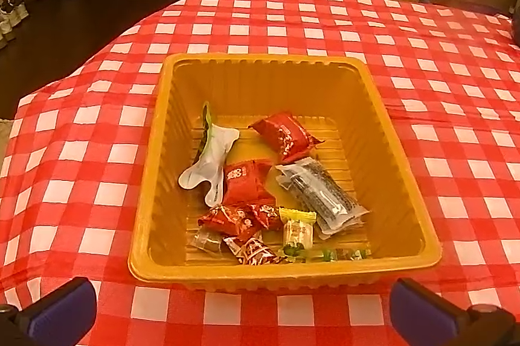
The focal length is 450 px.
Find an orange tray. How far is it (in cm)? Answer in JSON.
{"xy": [331, 94], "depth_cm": 48.3}
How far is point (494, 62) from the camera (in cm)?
63.1
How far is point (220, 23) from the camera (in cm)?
65.9
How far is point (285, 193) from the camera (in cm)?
41.7
